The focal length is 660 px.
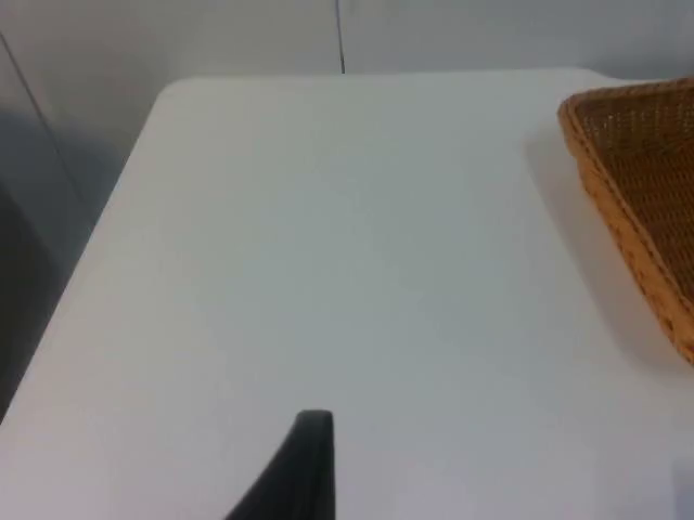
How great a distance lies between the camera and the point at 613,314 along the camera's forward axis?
0.513m

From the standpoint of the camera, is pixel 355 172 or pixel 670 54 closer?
pixel 355 172

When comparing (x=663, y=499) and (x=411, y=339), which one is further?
(x=411, y=339)

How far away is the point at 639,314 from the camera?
51.2 cm

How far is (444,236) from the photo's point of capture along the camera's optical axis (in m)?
0.584

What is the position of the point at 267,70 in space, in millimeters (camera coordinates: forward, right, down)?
(781, -99, -236)

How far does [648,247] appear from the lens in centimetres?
47.1

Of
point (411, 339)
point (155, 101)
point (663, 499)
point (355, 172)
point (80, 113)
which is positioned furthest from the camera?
point (80, 113)

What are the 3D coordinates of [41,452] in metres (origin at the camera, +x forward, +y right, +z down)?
(0.465, -0.214, 0.125)

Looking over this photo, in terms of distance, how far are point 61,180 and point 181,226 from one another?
0.405 meters

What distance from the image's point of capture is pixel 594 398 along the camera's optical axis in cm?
46.5

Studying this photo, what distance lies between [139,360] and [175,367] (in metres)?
0.031

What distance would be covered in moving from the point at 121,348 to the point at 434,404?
246 mm

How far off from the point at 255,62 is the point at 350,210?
0.881ft

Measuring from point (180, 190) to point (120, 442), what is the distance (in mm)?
274

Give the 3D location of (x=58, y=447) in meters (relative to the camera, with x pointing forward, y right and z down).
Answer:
(0.466, -0.204, 0.122)

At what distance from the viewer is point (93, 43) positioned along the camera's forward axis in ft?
2.528

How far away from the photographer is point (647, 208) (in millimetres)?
576

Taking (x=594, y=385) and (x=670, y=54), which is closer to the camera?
(x=594, y=385)

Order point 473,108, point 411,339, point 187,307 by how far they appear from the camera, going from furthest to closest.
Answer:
1. point 473,108
2. point 187,307
3. point 411,339

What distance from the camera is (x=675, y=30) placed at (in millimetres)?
714

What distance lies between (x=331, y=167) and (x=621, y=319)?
30.6 centimetres

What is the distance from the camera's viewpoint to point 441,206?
612 millimetres
